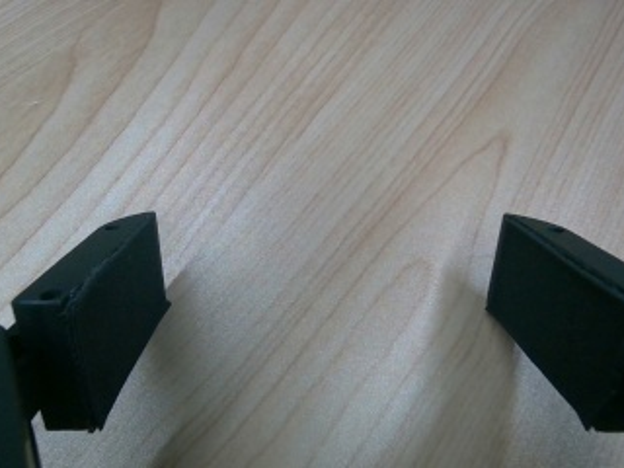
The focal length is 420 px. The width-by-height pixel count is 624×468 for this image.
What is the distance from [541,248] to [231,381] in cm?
6.8

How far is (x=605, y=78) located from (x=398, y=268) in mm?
99

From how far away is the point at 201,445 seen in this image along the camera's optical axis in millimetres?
88

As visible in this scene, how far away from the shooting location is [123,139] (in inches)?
4.81

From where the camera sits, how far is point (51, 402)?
63 mm

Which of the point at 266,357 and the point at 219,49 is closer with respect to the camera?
the point at 266,357

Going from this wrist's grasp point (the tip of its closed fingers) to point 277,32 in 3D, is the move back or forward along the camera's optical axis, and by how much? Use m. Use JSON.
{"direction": "forward", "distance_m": 0.030}

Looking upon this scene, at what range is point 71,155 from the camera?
0.119 metres

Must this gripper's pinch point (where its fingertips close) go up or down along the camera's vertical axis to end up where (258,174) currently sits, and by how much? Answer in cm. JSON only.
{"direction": "up", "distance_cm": 2.4}

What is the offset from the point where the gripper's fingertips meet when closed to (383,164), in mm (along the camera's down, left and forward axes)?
(-27, -15, 8)

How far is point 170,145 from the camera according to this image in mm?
122

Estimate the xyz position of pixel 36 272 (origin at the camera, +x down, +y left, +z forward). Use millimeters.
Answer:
(10, 70, 103)

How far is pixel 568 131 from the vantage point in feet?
0.426

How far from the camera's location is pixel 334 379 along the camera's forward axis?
0.096 metres

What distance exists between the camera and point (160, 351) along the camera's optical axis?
9.6cm

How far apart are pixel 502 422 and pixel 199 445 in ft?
0.214

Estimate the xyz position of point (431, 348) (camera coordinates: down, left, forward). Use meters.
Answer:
(0.027, -0.028, 0.100)

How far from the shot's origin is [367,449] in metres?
0.090

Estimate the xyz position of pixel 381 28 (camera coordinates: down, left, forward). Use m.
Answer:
(-0.071, -0.024, 0.147)

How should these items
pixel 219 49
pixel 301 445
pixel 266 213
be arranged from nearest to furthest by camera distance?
pixel 301 445 → pixel 266 213 → pixel 219 49

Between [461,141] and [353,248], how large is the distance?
0.159 ft

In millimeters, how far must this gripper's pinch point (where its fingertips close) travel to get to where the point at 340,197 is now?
18

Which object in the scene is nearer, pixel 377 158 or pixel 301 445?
pixel 301 445

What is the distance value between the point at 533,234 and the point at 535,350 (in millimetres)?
21

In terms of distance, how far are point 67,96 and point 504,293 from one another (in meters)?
0.136

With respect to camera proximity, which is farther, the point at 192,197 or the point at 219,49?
the point at 219,49

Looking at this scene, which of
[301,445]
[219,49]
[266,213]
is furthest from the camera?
[219,49]
